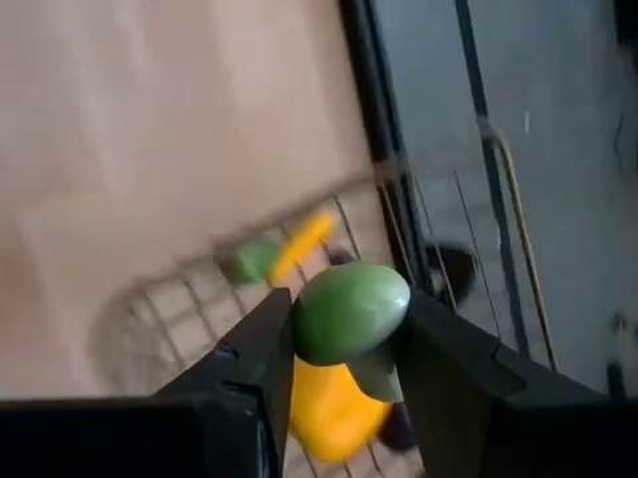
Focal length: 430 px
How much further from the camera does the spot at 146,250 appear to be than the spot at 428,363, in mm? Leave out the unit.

176

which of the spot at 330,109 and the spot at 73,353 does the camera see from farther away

spot at 330,109

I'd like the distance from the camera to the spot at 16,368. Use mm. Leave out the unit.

222

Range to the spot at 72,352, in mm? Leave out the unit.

237

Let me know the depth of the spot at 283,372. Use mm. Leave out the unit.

80

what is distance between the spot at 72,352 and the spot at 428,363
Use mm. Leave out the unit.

227

